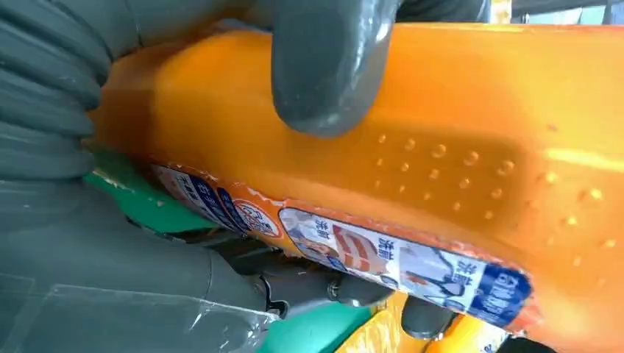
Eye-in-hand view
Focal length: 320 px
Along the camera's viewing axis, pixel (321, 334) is 33.9 centimeters out.
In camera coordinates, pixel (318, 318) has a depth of 32.9 centimeters.
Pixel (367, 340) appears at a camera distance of 38.7 centimeters.
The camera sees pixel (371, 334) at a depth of 38.9 centimeters.
